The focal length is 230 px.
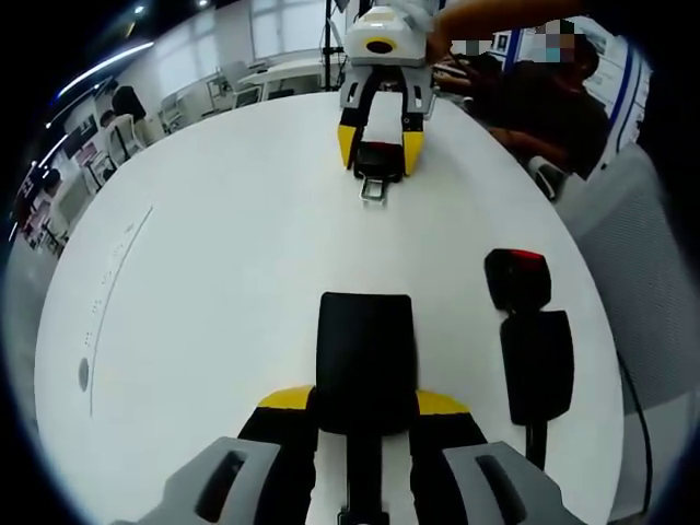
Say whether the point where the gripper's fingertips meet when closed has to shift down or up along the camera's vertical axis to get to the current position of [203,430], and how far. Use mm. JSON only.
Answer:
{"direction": "down", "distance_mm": 40}

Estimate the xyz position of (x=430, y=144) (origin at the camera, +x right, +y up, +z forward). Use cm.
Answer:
(9.7, 19.2, 27.7)

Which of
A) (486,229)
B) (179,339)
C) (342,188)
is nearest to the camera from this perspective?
(179,339)

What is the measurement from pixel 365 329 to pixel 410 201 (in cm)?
14.4

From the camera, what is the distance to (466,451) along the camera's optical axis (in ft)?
0.169

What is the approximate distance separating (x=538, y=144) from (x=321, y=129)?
740mm

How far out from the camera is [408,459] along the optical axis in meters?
0.101

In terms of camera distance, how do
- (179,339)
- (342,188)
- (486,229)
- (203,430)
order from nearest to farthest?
(203,430)
(179,339)
(486,229)
(342,188)

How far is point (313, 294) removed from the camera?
15.6 cm

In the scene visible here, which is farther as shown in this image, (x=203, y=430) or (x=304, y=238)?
(x=304, y=238)

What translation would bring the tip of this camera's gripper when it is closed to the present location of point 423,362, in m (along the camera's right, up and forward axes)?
(0.035, 0.008, 0.017)

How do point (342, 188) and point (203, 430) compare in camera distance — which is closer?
point (203, 430)

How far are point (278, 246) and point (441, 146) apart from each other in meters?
0.265

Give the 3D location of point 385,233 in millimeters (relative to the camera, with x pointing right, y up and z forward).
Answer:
(19, 38, 185)

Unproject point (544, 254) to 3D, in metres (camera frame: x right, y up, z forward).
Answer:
(0.184, 0.027, 0.179)

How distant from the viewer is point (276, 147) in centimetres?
27.3

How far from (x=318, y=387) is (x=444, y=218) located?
6.83 inches

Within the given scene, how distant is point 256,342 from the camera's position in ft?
0.450

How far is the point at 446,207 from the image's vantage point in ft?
0.672

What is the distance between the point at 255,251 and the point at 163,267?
11.1 centimetres

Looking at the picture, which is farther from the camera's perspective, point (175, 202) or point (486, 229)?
point (175, 202)

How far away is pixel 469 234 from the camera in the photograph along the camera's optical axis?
0.614 ft

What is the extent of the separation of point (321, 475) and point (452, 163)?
1.092 ft

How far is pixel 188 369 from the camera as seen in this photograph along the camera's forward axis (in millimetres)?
123

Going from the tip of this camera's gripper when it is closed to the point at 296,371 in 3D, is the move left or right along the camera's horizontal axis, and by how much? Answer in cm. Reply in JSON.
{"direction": "left", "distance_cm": 4.3}

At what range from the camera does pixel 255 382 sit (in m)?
0.124

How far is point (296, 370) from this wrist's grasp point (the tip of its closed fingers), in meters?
0.045
